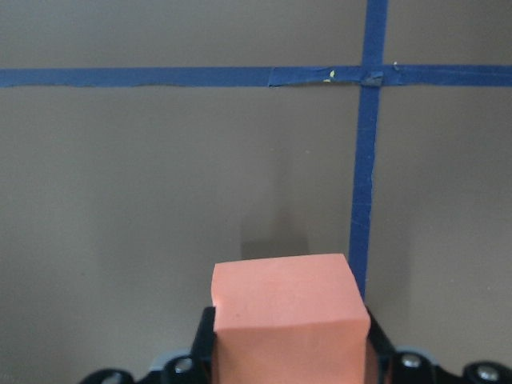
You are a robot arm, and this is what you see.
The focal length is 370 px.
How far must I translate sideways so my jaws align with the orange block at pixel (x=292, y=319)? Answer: Right 0.1 cm.
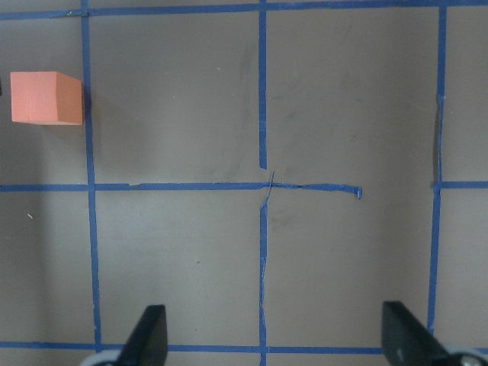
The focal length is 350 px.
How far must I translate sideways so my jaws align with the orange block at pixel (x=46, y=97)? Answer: Left 25.9 cm.
